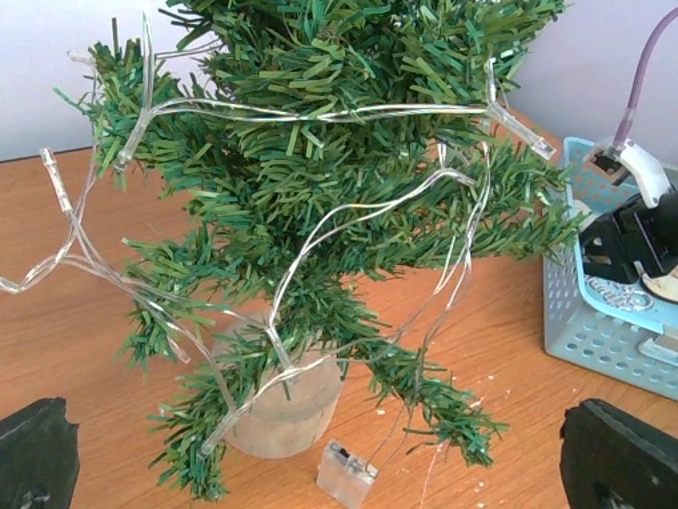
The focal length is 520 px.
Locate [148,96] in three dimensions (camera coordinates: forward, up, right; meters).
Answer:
(0.160, 0.050, -0.060)

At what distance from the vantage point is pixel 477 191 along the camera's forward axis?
0.228 metres

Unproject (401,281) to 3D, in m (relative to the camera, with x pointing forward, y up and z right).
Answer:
(0.513, -0.026, 0.061)

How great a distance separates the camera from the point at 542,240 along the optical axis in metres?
0.261

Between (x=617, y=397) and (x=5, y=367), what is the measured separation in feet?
1.630

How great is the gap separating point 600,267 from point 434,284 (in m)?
0.155

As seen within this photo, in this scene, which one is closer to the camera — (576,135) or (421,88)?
(421,88)

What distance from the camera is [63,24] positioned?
0.500m

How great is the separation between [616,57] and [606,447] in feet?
2.780

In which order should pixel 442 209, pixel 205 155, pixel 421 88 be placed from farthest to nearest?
pixel 442 209 > pixel 205 155 > pixel 421 88

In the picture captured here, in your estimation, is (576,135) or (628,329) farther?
(576,135)

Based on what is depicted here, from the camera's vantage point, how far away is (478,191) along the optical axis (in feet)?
0.749

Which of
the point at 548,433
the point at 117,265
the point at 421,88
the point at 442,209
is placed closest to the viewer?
the point at 421,88

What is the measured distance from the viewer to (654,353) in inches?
17.17

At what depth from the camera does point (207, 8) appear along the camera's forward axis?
18.3 cm

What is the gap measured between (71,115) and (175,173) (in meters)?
0.458

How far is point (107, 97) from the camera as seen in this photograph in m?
0.179

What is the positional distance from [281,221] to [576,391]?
337 millimetres

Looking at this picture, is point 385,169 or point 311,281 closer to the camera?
point 385,169

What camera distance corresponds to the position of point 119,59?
21.3 centimetres

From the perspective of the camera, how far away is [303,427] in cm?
33.8

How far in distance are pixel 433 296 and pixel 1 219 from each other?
1.355 feet

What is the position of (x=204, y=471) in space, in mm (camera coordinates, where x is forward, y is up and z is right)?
(203, -85, -53)
